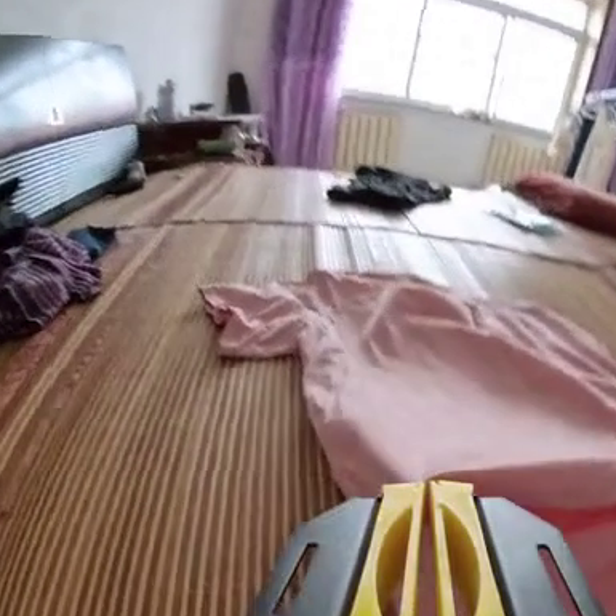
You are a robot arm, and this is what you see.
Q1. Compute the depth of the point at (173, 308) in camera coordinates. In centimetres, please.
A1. Around 92.3 centimetres.

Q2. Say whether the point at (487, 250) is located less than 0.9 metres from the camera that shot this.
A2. No.

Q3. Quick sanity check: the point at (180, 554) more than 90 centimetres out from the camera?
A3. No.

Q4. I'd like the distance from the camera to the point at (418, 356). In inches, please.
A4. Around 29.3 inches.

